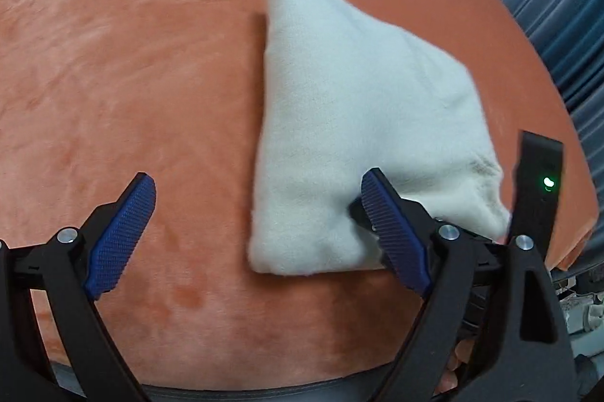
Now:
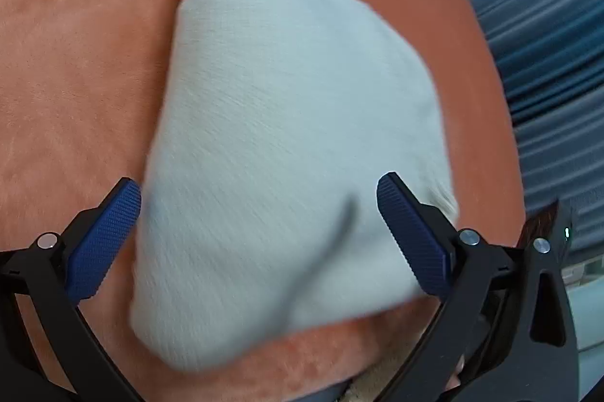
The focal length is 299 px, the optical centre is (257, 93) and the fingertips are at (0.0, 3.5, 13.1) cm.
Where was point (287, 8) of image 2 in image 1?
[342, 42]
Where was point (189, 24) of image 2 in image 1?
[274, 61]
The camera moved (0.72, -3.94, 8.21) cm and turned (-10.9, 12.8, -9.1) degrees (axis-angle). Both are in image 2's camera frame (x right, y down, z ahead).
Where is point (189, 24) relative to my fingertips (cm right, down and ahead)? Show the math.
Match in image 1: (274, 61)
Lens distortion: too large to triangulate
Depth by eye ≈ 16.6 cm
Right of the camera ≈ -3.9 cm
Down from the camera ≈ -4.0 cm
Offset = (right, down, depth) - fingertips = (-3.9, -4.0, 16.6) - (0.0, 3.5, 13.1) = (-3.9, -7.5, 3.5) cm
If I closed now, would that point be between the fingertips? no
